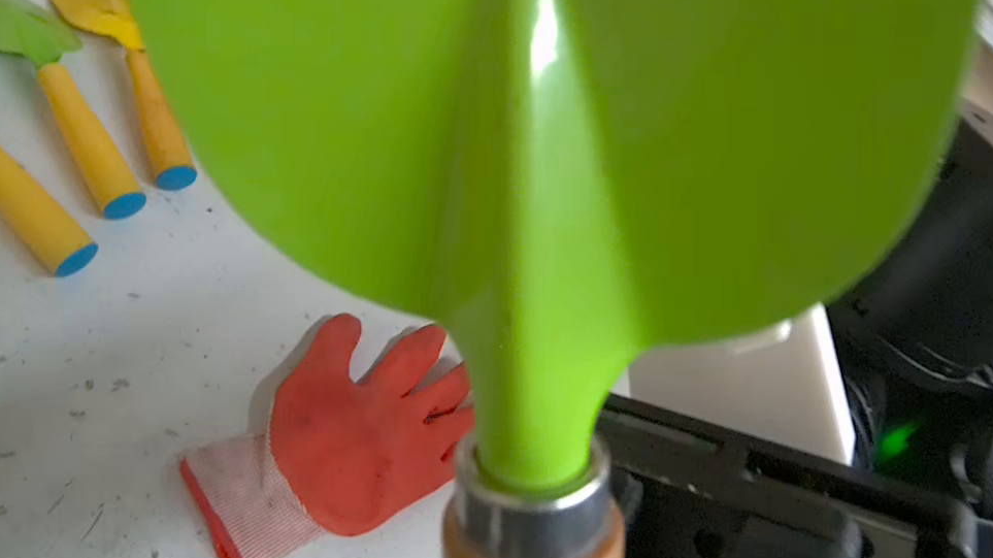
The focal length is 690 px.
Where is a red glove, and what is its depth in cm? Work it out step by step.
Pixel: (357, 456)
Endpoints: (201, 510), (419, 385)
Size in the image = sqrt((419 - 201)^2 + (510 - 385)^2) = 251 px
Real size: about 15.7 cm
Distance from the camera = focal length * real size / size in the image = 690 * 15.7 / 251 = 43.2 cm
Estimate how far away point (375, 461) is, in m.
0.416
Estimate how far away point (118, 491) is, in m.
0.333
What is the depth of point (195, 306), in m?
0.423
